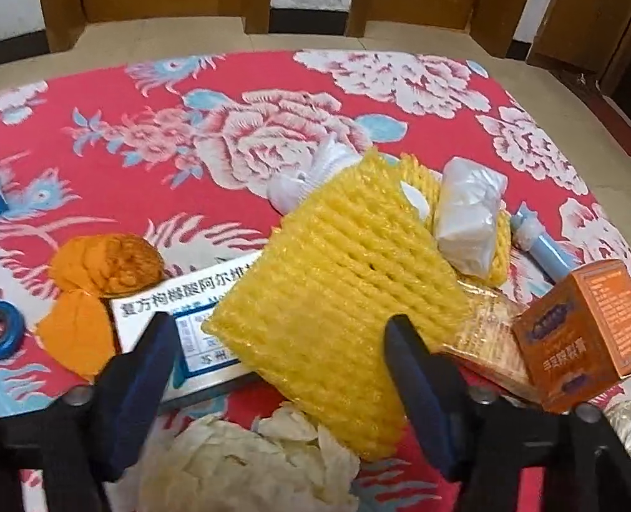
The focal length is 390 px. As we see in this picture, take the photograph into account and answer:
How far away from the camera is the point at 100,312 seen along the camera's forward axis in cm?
13.2

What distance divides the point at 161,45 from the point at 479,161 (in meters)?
1.480

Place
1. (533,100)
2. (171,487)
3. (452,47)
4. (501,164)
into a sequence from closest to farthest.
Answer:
(171,487) < (501,164) < (533,100) < (452,47)

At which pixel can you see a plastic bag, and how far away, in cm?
(468, 206), 16.5 cm

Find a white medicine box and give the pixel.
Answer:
(187, 331)

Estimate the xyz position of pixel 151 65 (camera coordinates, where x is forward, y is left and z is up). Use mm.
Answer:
(268, 134, 156)

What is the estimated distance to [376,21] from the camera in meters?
1.699

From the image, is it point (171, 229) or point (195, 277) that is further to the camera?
point (171, 229)

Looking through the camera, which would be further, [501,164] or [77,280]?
[501,164]

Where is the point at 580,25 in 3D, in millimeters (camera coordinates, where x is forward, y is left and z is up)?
(1555, -1624, 1293)

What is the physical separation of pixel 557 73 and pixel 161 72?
2.449 m

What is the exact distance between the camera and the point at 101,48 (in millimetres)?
1239

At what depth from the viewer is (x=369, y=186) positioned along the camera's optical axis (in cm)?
13.4

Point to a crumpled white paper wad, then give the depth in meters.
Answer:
[249, 486], 0.094 meters

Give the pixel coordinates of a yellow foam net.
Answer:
(332,300)

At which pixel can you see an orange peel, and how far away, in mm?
(94, 288), 136 mm

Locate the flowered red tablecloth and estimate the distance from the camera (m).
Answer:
(187, 143), 0.221 m

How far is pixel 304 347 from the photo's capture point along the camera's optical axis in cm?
11.0

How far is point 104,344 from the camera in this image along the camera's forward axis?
0.128m

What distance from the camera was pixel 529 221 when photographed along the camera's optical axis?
20.2cm

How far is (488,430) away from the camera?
0.068 metres

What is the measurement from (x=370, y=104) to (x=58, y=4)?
1628 millimetres

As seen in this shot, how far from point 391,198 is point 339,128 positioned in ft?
0.439
